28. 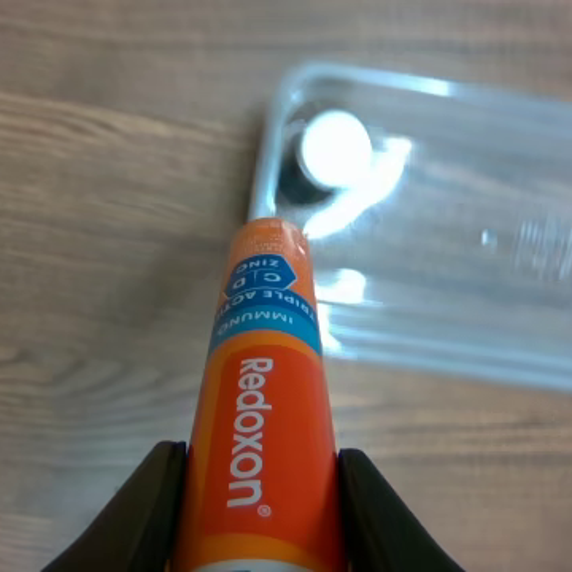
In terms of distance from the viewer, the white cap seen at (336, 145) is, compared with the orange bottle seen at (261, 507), farther.
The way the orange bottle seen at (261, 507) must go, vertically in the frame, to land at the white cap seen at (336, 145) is up.
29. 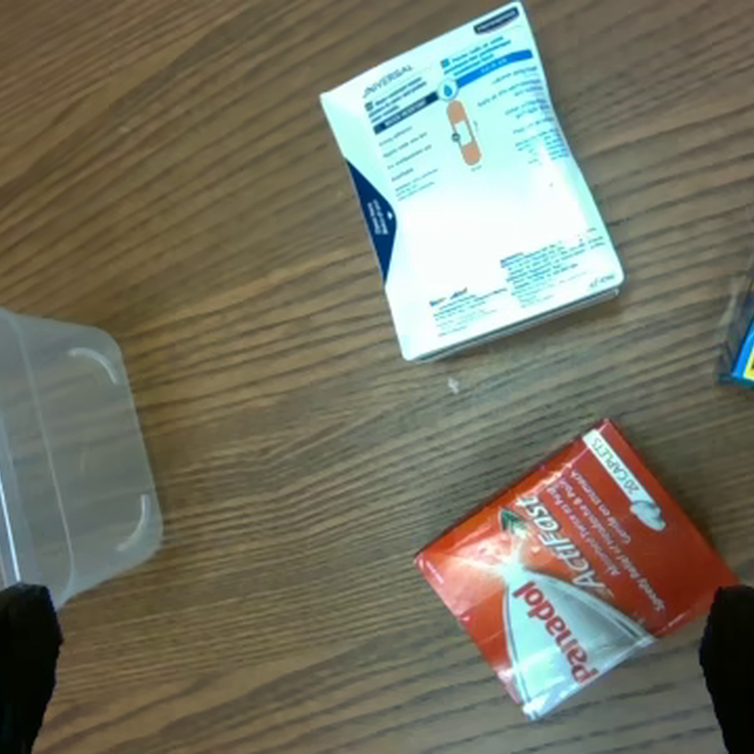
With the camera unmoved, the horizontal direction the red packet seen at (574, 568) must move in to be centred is left.
